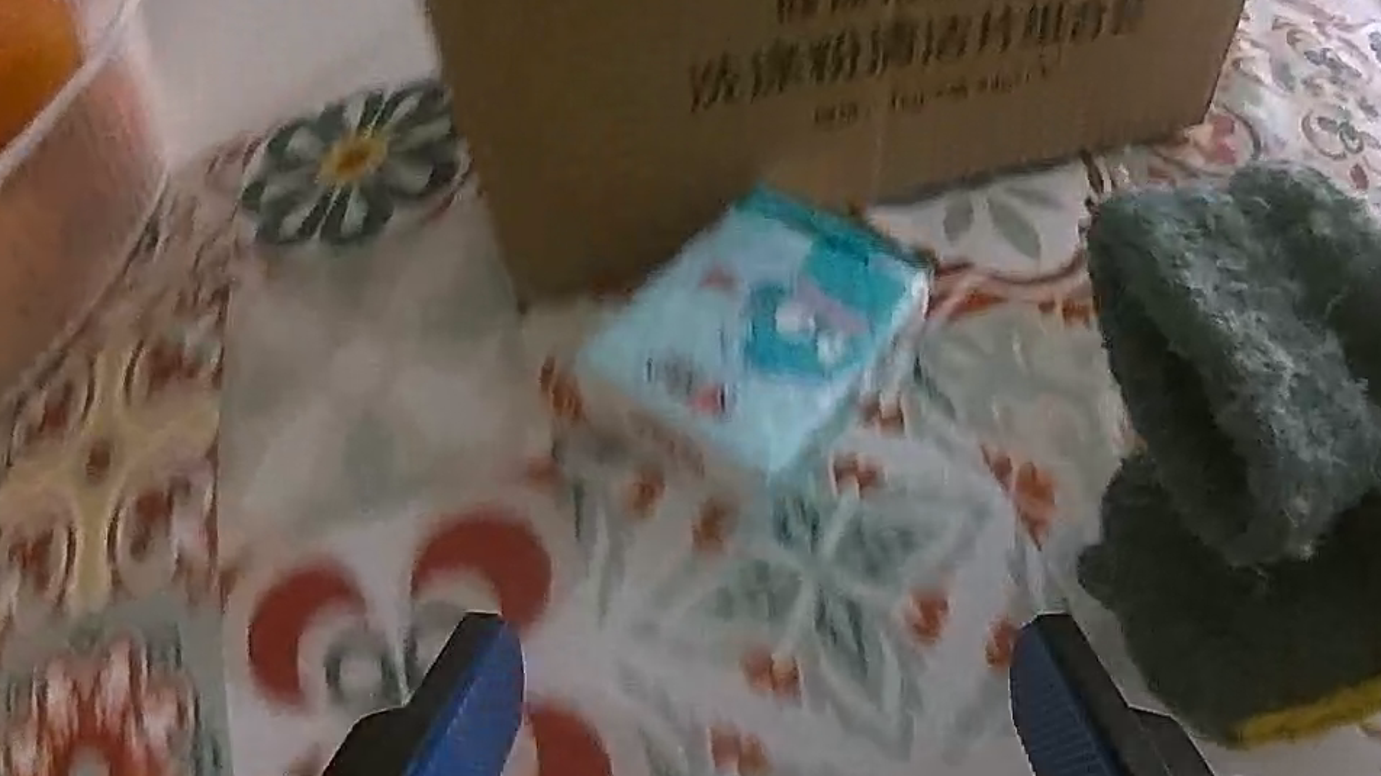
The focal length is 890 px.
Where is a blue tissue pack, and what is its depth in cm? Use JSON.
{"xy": [756, 340], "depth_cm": 18.9}
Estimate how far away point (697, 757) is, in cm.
16.5
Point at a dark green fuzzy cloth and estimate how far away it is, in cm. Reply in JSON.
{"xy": [1287, 360], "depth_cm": 12.1}
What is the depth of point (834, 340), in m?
0.191
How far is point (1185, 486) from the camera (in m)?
0.129
